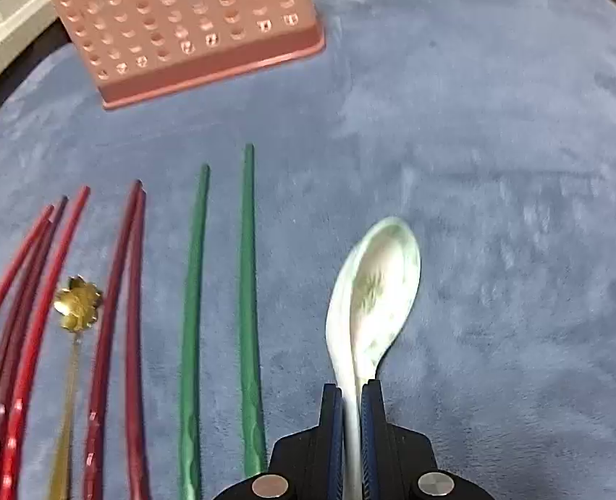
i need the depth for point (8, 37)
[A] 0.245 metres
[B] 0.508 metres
[B] 0.508 metres
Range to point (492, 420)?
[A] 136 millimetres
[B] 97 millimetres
[A] 136 millimetres
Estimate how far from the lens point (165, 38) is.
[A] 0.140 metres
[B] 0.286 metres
[B] 0.286 metres
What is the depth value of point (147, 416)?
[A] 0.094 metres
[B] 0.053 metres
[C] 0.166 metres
[C] 0.166 metres
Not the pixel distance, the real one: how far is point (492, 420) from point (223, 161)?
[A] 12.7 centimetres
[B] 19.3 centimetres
[B] 19.3 centimetres
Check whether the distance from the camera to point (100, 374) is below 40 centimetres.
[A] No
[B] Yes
[B] Yes
